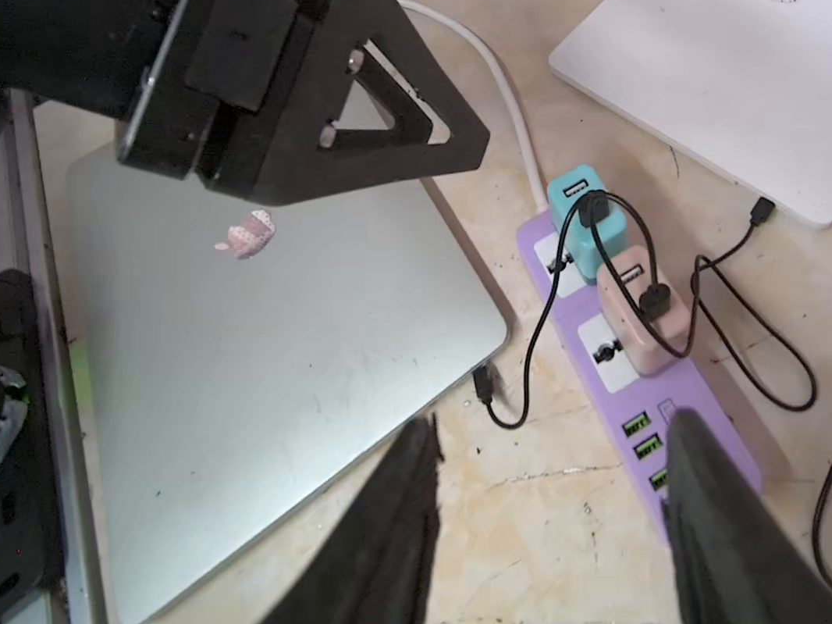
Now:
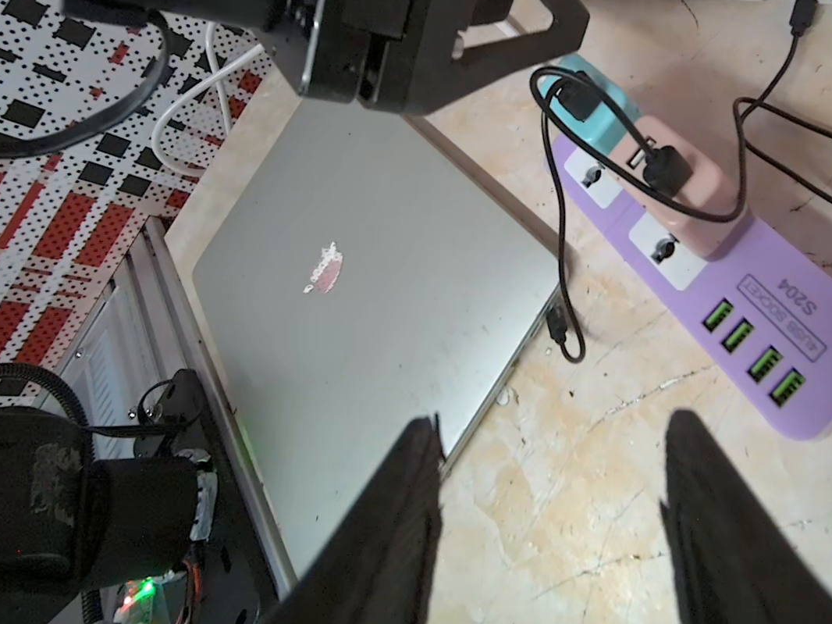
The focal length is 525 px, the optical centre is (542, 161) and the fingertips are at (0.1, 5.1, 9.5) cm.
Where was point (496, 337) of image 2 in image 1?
[423, 374]
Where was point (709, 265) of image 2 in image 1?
[640, 380]
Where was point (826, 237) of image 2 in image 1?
[730, 393]
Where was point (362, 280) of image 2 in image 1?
[291, 263]
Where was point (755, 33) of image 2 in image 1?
[721, 206]
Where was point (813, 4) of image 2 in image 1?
[771, 206]
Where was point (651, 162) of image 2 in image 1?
[653, 291]
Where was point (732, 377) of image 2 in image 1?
[633, 480]
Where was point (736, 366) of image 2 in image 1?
[641, 471]
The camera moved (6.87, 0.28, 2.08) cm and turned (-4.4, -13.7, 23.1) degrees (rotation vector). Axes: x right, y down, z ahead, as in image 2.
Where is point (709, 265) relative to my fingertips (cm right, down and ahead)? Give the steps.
Same point in image 1: (640, 380)
Lens distortion: small
Corrected for the turn = (640, 380) rotated by (4.4, 13.7, -23.1) degrees = (849, 268)
Parallax in x = 849 - 709 = 140 px
Pixels from centre = 849 - 542 = 307 px
Depth = (focal length * move right - pixels from centre * move ahead) / parallax = (525 * 6.87 - 307 * 2.08) / 140 = (3606.75 - 638.56) / 140 = 2968.19 / 140 = 21.2 cm
Right of the camera ~ 6.8 cm
Down from the camera ~ 3.9 cm
Offset = (right, down, depth) - fingertips = (6.8, 3.9, 21.2) - (0.1, 5.1, 9.5) = (6.7, -1.2, 11.7) cm
Between the fingers? no
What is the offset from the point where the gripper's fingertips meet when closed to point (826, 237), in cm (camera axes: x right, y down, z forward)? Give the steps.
Same point in image 1: (730, 393)
Lens distortion: small
Corrected for the turn = (730, 393) rotated by (4.4, 13.7, -23.1) degrees = (959, 248)
Parallax in x = 959 - 826 = 133 px
Pixels from centre = 959 - 542 = 417 px
Depth = (focal length * move right - pixels from centre * move ahead) / parallax = (525 * 6.87 - 417 * 2.08) / 133 = (3606.75 - 867.36) / 133 = 2739.39 / 133 = 20.6 cm
Right of the camera ~ 11.2 cm
Down from the camera ~ 2.8 cm
Offset = (right, down, depth) - fingertips = (11.2, 2.8, 20.6) - (0.1, 5.1, 9.5) = (11.1, -2.3, 11.1) cm
Between the fingers? no
